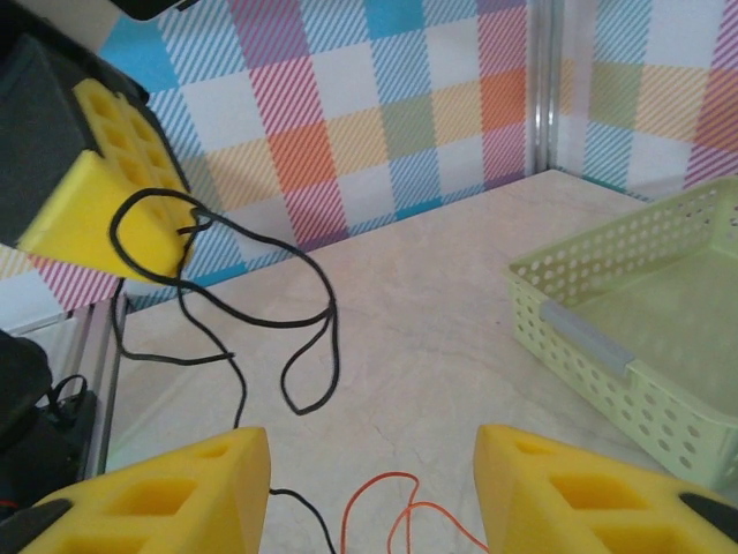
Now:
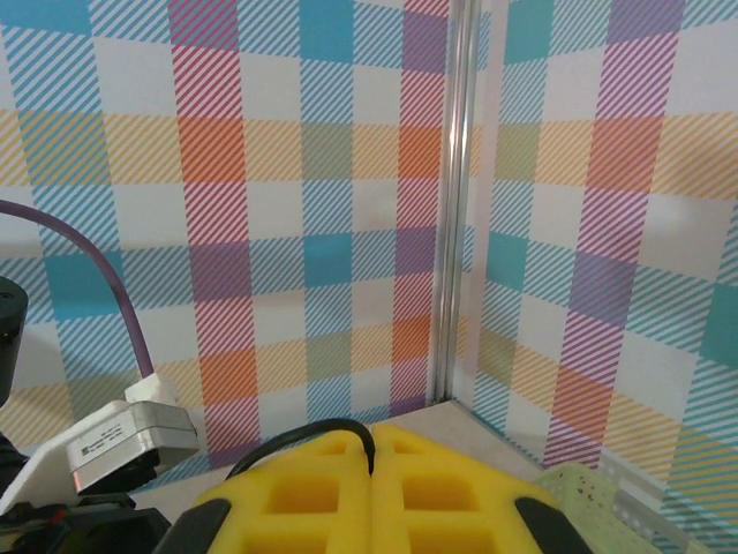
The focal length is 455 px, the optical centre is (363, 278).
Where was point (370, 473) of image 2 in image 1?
on the gripper
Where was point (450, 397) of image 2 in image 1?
[554, 167]
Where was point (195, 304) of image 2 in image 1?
[249, 71]
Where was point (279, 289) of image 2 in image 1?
[340, 43]
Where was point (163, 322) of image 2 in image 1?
[219, 96]
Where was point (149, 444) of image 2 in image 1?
moved
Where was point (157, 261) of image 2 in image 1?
[195, 18]
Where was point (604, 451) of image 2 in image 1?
out of view
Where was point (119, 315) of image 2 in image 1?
[171, 91]
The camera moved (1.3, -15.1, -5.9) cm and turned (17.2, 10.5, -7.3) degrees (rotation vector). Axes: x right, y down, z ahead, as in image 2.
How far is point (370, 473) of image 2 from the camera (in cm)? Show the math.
In image 1: it moves with the camera, so can't triangulate
Depth by eye ≈ 7.0 cm
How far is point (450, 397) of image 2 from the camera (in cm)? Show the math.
In image 1: (554, 167)
Lens distortion: small
With the camera's turn undone = (554, 167) rotated by (-17.2, -10.5, 7.3) degrees = (462, 326)
Parallax in y = 326 − 397 = -71 px
Pixels from centre = 326 − 278 = 48 px
Depth = (focal length × move down − pixels from centre × move ahead) ÷ parallax = (455 × (-15.1) − 48 × (-5.9)) ÷ (-71) = (-6870.5 − (-283.2)) ÷ (-71) = -6587.3 ÷ (-71) = 92.8 cm
